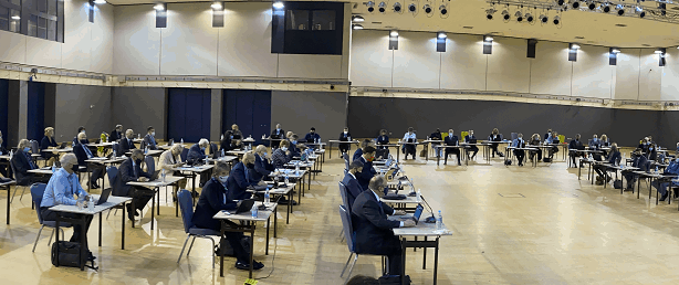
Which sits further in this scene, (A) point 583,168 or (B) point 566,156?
(B) point 566,156

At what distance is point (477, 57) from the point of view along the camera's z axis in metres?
34.6

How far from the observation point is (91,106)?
26.9 metres

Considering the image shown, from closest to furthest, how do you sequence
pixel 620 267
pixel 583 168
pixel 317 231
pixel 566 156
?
1. pixel 620 267
2. pixel 317 231
3. pixel 583 168
4. pixel 566 156

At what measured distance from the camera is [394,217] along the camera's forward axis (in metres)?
7.67

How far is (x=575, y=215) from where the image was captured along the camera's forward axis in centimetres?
1367

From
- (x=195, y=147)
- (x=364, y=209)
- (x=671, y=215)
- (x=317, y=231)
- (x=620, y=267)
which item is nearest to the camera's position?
(x=364, y=209)

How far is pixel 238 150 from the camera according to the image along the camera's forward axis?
1975 centimetres

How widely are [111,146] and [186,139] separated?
9.87m

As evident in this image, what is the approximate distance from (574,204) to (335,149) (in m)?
13.9

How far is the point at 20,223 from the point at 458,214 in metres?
8.02

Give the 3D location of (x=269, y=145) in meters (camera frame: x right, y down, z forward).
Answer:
(-2.42, 0.14, 23.61)

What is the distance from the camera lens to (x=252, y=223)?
8.30 meters

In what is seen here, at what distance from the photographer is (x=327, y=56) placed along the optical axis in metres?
26.6

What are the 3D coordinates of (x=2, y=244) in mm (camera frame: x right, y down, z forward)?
(-4704, 1450, 9502)

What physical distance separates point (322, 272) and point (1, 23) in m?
17.5

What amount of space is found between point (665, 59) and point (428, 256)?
107 feet

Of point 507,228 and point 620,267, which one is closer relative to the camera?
point 620,267

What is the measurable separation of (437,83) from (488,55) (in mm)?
3116

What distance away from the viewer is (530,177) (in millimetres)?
21631

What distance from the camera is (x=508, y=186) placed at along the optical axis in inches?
744

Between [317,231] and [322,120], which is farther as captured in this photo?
[322,120]

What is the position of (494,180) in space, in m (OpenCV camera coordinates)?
(4.77, 1.19, 20.36)
